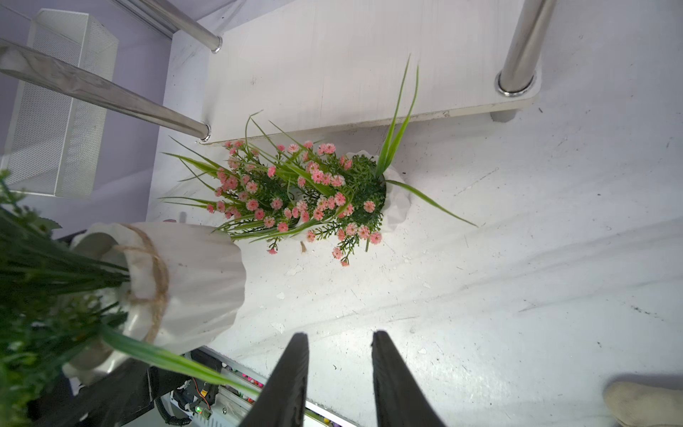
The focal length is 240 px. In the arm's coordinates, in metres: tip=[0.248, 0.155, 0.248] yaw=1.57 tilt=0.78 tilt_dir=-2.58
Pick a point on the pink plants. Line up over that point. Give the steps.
Pink plants: at (295, 196)
Where the gripper would land: (426, 284)
Offset right in the image: about -0.100 m
Offset up in the image: about 0.087 m
Image right, in the arm's axes = (cos(yaw), sin(yaw)) = (cos(1.57), sin(1.57)) = (0.001, 1.000)
Image up, in the arm's axes = (-sin(yaw), cos(yaw)) = (-1.000, 0.001)
Move = offset right * image right + offset up * image up = -0.100 * (0.001, 1.000) + 0.087 * (-1.000, 0.001) = (-0.087, -0.100) m
Target = tip + move = (0.248, 0.155) + (-0.087, -0.100) = (0.161, 0.055) m
Distance to move = sqrt((-0.087)^2 + (-0.100)^2) = 0.133 m
Already lined up (within 0.02 m)? 0.133 >= 0.02, so no
